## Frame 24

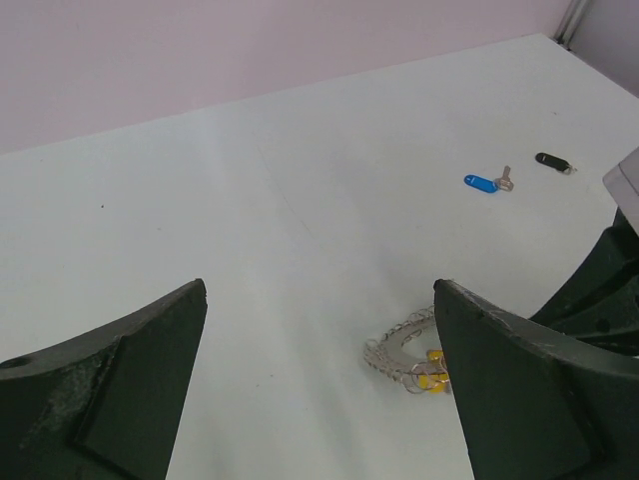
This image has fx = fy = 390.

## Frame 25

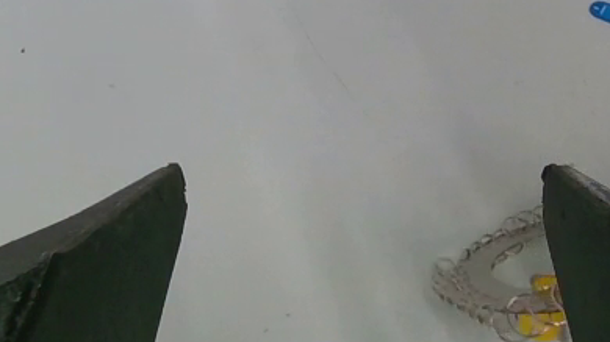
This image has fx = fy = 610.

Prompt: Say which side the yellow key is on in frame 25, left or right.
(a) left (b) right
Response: (b) right

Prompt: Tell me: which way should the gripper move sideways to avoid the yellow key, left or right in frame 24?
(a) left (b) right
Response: (a) left

